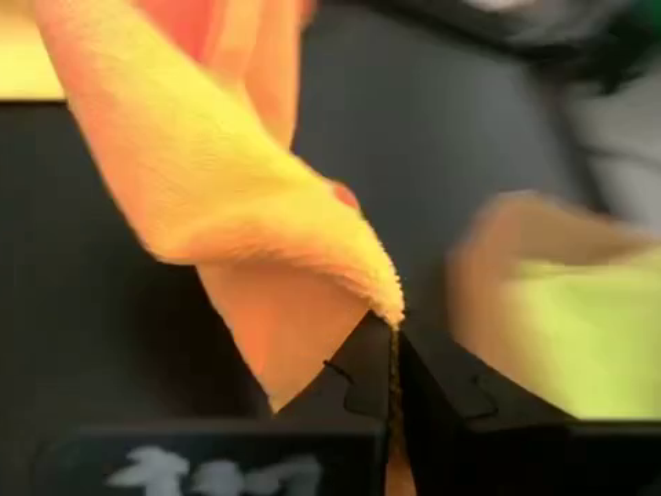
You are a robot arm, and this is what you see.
Prompt: What's the range from the camera to the orange towel @ (383, 299)?
Options: 57mm | 17mm | 31mm | 104mm
Response: 104mm

Prompt: What depth would a depth sensor at the camera report for the spot at (605, 250)?
Options: 651mm | 355mm
Response: 355mm

Prompt: Compute the depth of the spot at (579, 291) in camera coordinates.
Options: 347mm | 90mm | 177mm | 46mm
Response: 347mm

Prompt: depth from camera for the spot at (643, 167)
Options: 2427mm | 4274mm
Response: 2427mm

Prompt: nearer the camera? the spot at (649, 126) or the spot at (142, 376)
Options: the spot at (649, 126) | the spot at (142, 376)
Response: the spot at (142, 376)

